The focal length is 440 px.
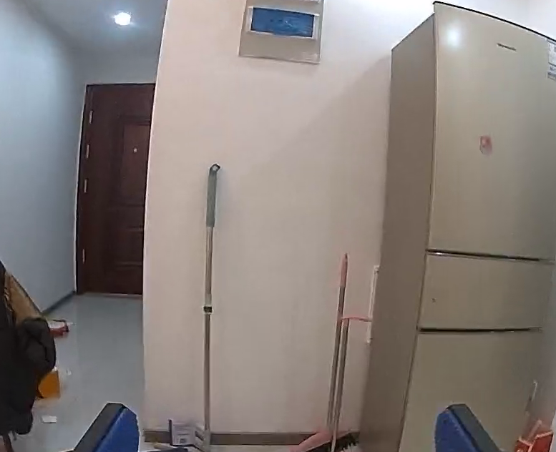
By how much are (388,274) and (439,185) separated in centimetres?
46.7

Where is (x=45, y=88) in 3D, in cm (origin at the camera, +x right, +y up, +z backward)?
(-190.6, 120.1, -316.6)

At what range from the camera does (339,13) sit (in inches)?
67.05

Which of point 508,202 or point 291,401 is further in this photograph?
point 291,401

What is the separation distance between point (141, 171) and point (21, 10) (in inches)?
80.15

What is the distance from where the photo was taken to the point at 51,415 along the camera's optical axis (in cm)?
179.7

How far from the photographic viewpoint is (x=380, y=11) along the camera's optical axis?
172.0 centimetres

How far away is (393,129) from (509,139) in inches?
19.69

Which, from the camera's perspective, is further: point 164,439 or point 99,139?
point 99,139

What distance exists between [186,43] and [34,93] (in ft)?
6.747

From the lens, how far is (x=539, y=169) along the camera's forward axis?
1.295 m

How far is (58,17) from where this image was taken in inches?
115.75

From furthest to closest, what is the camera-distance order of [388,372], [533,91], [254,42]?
[254,42]
[388,372]
[533,91]

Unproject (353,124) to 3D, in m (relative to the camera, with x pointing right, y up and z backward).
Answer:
(0.299, 0.417, -1.735)

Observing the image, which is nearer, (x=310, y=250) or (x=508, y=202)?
(x=508, y=202)

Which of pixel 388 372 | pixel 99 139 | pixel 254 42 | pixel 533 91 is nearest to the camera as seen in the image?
pixel 533 91

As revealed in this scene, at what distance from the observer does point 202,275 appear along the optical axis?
169.7 cm

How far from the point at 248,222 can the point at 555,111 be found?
4.032ft

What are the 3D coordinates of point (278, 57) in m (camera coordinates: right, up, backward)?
(-0.002, 0.685, -1.691)

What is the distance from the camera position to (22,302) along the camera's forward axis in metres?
1.276

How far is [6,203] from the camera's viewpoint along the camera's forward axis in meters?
2.681

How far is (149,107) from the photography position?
414.9 cm

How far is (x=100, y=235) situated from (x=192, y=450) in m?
3.028
